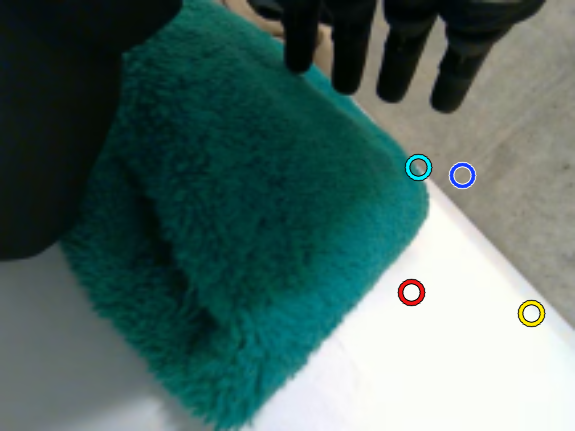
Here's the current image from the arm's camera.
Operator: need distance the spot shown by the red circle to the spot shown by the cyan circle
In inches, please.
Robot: 19.3 inches.
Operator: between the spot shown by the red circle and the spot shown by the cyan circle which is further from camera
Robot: The spot shown by the cyan circle.
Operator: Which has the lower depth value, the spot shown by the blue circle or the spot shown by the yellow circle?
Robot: The spot shown by the yellow circle.
